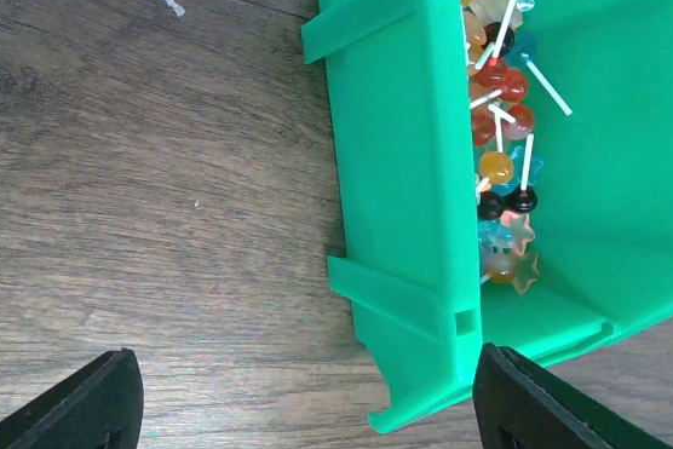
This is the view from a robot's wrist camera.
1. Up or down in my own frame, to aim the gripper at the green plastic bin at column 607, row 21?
It's up in the gripper's frame.
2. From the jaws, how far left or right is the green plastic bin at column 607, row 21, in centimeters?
That's 11.6 centimeters right.
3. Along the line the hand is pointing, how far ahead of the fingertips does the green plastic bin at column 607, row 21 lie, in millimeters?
I'd say 124 millimeters.
